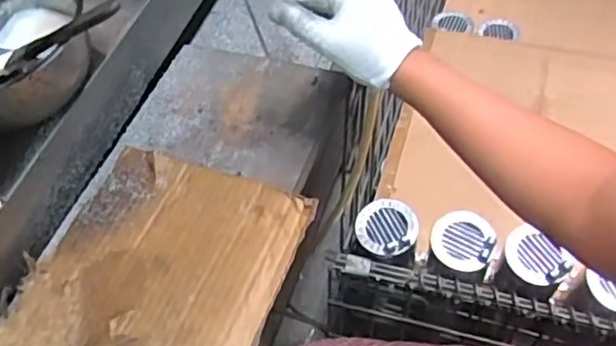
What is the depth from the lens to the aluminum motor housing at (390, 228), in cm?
86.5
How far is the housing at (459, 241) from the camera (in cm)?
85.0
